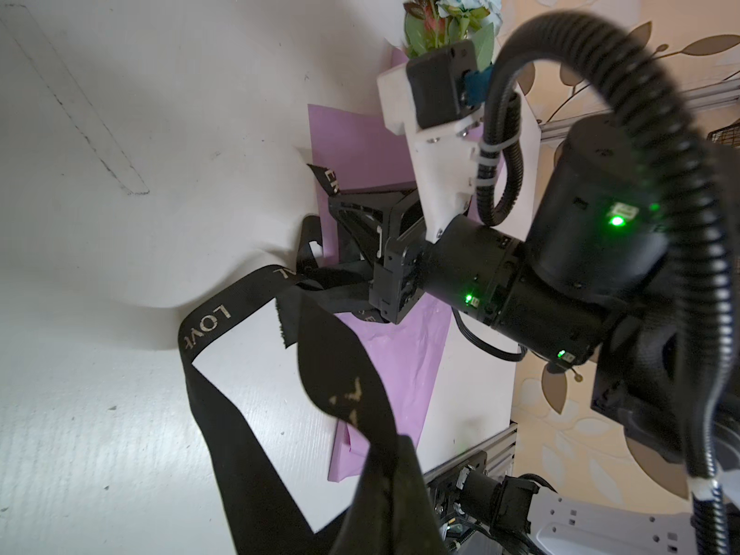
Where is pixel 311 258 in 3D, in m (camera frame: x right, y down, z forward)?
(-0.052, -0.016, 0.286)

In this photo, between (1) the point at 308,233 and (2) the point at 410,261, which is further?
(1) the point at 308,233

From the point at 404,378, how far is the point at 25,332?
33.3 cm

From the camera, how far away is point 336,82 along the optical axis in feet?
0.980

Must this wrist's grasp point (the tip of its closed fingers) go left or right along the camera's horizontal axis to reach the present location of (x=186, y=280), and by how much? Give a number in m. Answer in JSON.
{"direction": "left", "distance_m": 0.130}

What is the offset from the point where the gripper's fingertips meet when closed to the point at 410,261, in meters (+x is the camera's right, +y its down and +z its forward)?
(0.019, -0.060, 0.093)

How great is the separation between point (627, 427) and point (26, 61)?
1.121 feet

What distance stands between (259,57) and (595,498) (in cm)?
92.4

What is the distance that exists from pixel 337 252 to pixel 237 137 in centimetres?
12.2

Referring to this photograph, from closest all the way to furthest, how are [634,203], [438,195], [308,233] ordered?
[634,203], [438,195], [308,233]

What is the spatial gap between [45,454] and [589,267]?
286 mm

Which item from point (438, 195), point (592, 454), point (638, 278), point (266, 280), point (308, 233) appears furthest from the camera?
point (592, 454)

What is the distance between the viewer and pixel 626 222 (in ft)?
0.354

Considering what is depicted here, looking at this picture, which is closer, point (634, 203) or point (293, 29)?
point (634, 203)

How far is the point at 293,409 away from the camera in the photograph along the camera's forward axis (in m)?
0.286

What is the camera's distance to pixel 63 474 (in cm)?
18.4

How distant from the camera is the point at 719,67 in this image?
0.546 metres

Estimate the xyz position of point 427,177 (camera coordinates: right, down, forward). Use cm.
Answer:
(3.2, -5.2, 17.0)

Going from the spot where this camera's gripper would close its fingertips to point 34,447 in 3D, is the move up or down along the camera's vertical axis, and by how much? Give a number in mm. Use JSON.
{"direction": "down", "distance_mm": 32}

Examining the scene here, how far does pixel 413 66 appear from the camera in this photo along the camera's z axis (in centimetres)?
14.7

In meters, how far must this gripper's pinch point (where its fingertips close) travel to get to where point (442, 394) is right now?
0.416

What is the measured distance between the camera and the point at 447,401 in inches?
19.31

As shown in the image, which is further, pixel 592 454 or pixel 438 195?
pixel 592 454

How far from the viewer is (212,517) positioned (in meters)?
0.242

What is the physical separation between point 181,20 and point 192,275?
0.506ft

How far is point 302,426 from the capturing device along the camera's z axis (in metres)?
0.294

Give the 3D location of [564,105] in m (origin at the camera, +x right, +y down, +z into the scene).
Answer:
(0.475, -0.392, 0.718)
